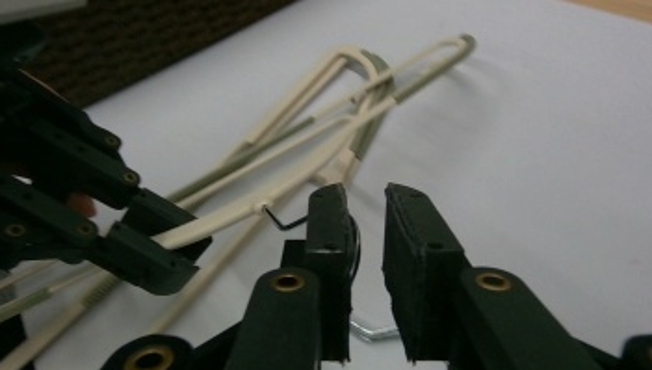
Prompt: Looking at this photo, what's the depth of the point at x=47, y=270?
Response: Approx. 0.261 metres

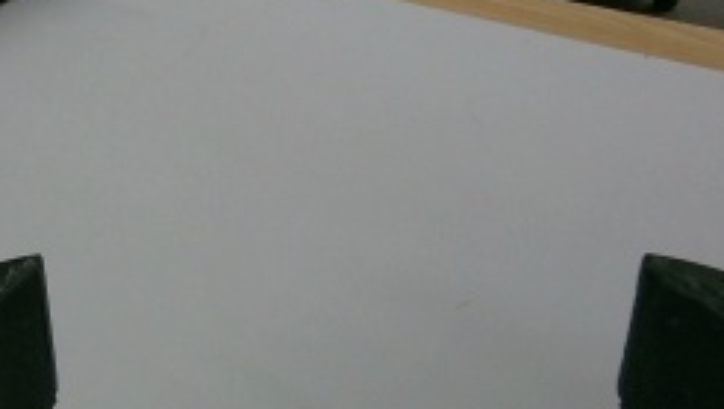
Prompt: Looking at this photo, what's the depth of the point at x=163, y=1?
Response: Approx. 0.447 metres

